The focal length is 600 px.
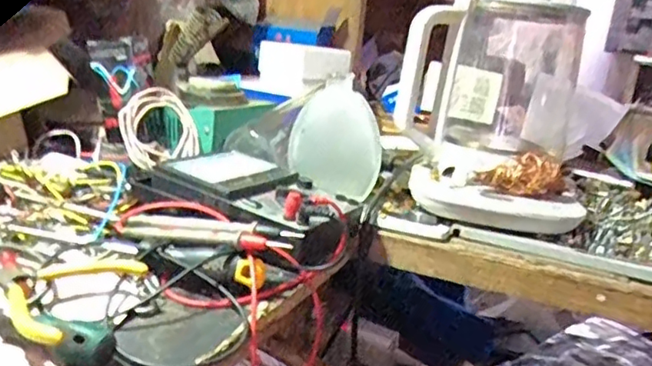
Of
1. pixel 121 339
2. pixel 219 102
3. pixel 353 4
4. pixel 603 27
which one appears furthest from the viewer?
pixel 603 27

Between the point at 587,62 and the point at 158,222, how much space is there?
256.4 cm

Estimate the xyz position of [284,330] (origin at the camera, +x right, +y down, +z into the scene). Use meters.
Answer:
(-0.037, 0.132, 0.540)

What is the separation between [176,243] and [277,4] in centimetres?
78.5

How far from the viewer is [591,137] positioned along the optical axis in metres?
0.730

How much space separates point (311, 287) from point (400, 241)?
12.1 centimetres

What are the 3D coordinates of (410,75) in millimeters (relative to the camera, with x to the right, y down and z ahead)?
(86, -109, 615)

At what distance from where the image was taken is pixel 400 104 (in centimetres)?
62.9

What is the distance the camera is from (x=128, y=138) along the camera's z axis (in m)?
0.616

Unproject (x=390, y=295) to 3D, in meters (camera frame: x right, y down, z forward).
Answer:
(0.094, 0.163, 0.874)

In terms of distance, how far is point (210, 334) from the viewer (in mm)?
397

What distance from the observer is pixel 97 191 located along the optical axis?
550 mm

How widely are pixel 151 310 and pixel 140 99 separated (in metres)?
0.301

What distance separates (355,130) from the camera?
0.615 m

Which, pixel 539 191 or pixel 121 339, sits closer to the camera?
pixel 121 339

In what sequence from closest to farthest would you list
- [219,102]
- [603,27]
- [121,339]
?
[121,339] < [219,102] < [603,27]

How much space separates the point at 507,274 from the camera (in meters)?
0.525

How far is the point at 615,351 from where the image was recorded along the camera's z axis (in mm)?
836

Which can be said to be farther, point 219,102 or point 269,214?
point 219,102

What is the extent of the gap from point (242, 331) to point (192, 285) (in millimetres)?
70

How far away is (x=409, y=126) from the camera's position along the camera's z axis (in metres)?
0.626

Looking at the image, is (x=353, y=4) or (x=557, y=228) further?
(x=353, y=4)

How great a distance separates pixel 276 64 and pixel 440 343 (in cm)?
46.5
